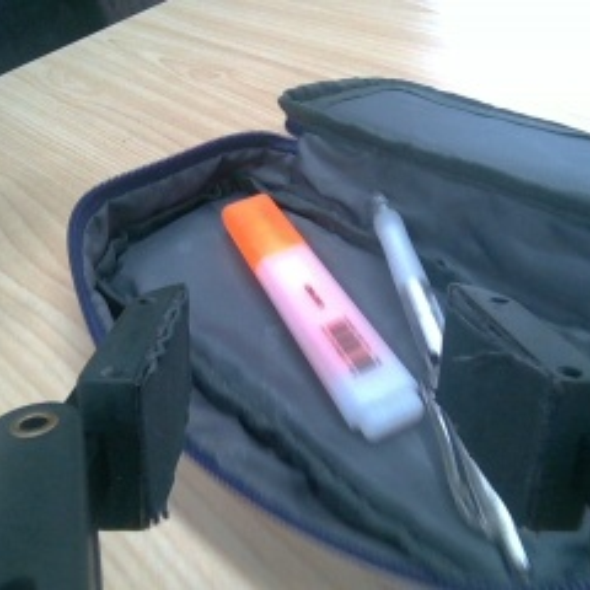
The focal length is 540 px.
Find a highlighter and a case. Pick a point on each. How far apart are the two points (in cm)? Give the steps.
Highlighter: at (369, 382), depth ≈ 16.9 cm
Case: at (566, 220), depth ≈ 18.2 cm
Difference in the image plane ≈ 8.8 cm
Depth difference = 18.2 - 16.9 = 1.3 cm
Distance = √(difference in the image plane² + depth difference²) = √(8.8² + 1.3²) = 8.9 cm
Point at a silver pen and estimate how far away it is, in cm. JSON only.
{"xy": [480, 505], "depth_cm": 14.8}
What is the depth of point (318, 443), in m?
0.168
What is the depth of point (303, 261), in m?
0.209
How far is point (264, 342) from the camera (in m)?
0.201
